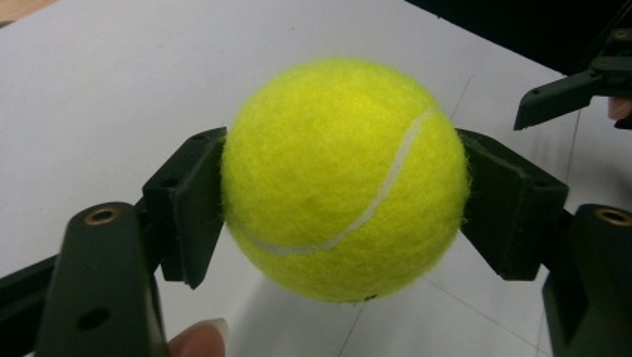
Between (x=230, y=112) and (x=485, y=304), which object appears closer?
(x=485, y=304)

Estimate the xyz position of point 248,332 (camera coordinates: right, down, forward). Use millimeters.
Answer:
(-33, 75, 156)

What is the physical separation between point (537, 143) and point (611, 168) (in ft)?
0.20

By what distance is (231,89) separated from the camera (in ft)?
0.75

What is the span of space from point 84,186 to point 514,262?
0.20 metres

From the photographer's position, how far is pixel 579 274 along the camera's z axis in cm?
6.7

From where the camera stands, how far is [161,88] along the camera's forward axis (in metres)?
0.22

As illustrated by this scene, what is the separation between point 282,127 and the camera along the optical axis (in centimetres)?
8.1

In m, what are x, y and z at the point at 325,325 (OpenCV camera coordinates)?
(0.005, 0.074, 0.163)

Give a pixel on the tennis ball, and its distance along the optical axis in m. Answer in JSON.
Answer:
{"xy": [343, 179], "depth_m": 0.076}

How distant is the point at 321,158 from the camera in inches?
3.01

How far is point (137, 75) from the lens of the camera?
221 millimetres

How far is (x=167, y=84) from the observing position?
0.727ft

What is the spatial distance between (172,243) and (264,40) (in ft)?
0.73

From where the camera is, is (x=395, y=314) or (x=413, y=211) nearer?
(x=413, y=211)

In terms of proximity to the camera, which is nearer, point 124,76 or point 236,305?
point 236,305

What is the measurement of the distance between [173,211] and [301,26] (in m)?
0.25

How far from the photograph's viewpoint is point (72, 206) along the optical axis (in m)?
0.17
